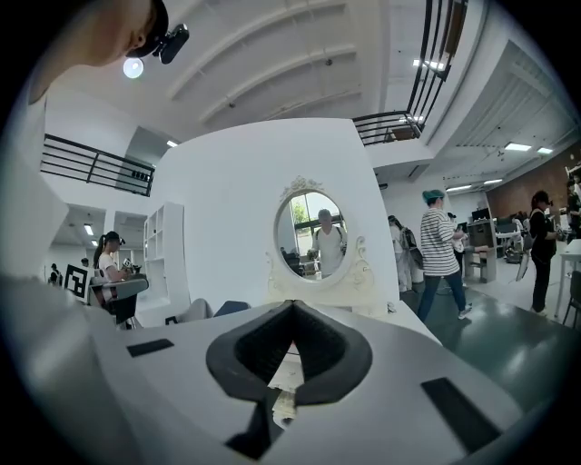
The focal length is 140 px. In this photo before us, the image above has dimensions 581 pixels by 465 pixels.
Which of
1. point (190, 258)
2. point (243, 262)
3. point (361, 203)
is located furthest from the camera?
point (190, 258)

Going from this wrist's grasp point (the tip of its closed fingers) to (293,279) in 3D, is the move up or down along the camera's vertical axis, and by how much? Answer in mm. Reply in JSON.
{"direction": "down", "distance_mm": 236}

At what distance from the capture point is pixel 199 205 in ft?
4.164

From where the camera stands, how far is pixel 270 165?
96.2cm

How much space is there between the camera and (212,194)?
1189 millimetres

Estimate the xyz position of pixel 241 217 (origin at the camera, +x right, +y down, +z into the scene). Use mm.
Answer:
(-397, -117, 1019)

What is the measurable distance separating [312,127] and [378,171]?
6.451 ft

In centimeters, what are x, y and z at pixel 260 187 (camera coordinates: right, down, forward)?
(-23.9, -33.6, 97.4)

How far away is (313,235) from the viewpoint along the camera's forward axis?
2.748 feet

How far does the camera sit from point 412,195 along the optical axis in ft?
8.935

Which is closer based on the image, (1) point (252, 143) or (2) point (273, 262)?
(2) point (273, 262)

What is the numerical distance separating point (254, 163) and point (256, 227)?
1.741ft

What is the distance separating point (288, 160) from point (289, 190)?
0.247 metres

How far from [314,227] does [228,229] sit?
0.708 meters

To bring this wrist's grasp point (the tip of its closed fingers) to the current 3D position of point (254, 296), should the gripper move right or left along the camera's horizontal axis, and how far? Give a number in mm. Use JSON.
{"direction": "left", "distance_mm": 276}

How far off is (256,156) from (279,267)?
0.896 m

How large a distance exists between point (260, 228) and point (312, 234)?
37.3 cm

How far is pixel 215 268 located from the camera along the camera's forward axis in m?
1.102

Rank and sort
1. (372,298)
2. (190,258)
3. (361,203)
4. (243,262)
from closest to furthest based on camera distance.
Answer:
1. (372,298)
2. (361,203)
3. (243,262)
4. (190,258)

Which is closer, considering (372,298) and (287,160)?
(372,298)

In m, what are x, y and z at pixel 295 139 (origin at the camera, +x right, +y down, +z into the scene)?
(0.018, -0.707, 0.919)

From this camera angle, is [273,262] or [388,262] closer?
[388,262]

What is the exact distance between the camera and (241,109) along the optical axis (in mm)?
3477

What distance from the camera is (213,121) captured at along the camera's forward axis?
11.850 ft

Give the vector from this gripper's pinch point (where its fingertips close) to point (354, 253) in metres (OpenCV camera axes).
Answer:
(0.345, 0.064, 0.604)

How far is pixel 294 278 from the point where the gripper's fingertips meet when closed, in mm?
748

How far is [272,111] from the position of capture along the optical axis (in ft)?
12.472
